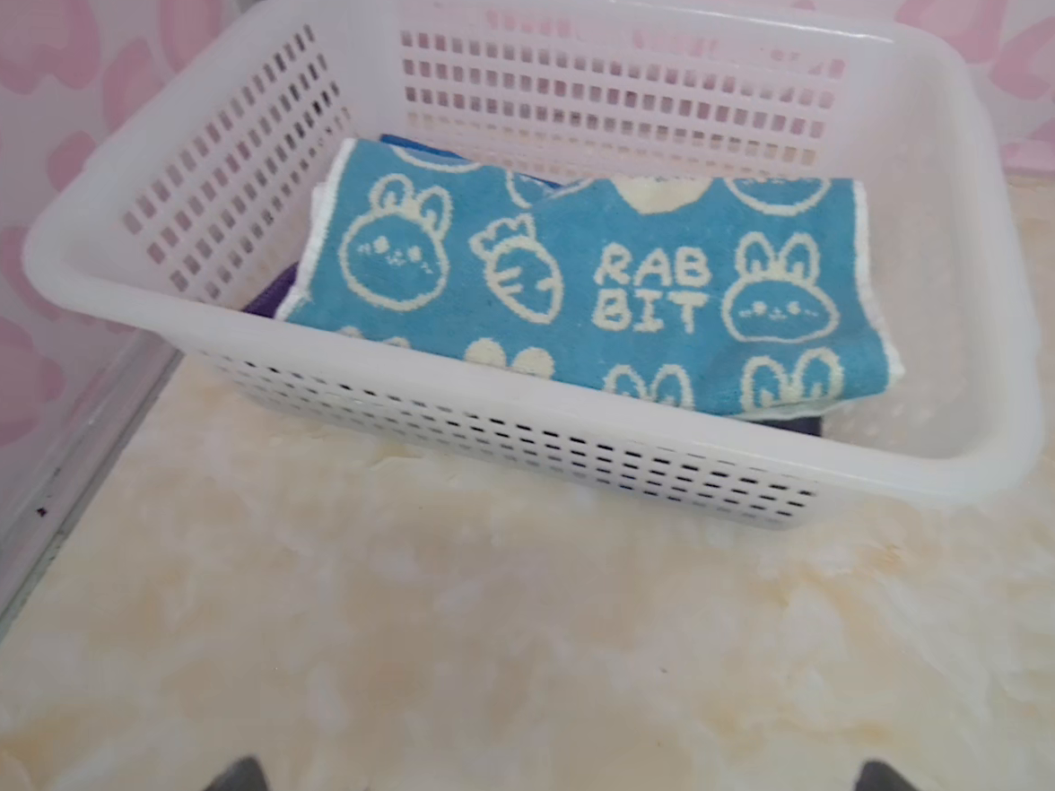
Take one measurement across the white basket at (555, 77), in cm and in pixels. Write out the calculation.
True size ≈ 35.3 cm
Edge pixels: (83, 171), (1029, 302)
Size in the image = √((1029 - 83)² + (302 - 171)²) = 955 px
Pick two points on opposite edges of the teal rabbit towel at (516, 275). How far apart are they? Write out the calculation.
True size ≈ 25.8 cm
Edge pixels: (302, 258), (874, 305)
Size in the image = √((874 - 302)² + (305 - 258)²) = 574 px
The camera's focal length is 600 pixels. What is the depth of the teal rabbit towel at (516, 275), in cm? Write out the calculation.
Distance = focal length · true size / size in the image = 600 · 25.8 / 574 = 27.0 cm
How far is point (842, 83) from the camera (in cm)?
33.1
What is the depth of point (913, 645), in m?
0.249
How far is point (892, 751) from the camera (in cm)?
22.8
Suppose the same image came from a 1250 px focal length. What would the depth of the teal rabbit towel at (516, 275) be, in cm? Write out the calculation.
Distance = focal length · true size / size in the image = 1250 · 25.8 / 574 = 56.2 cm
